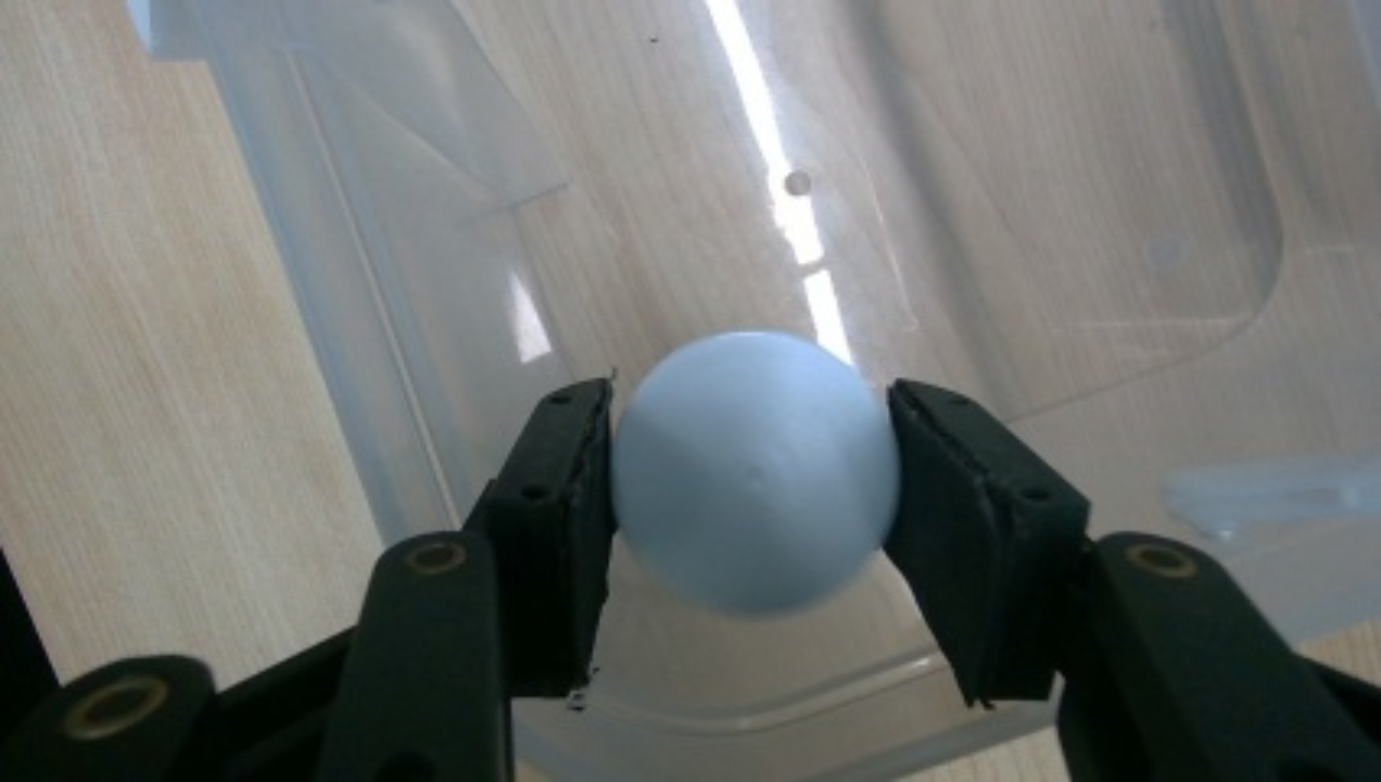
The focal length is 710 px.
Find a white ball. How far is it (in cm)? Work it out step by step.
Pixel: (754, 444)
Edge pixels: (613, 474), (897, 474)
Size in the image = 897 - 613 = 284 px
Real size ≈ 3.7 cm
Distance from the camera = focal length × real size / size in the image = 710 × 3.7 / 284 = 9.2 cm
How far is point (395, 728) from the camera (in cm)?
5.0
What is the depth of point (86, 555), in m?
0.18
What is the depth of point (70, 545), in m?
0.18
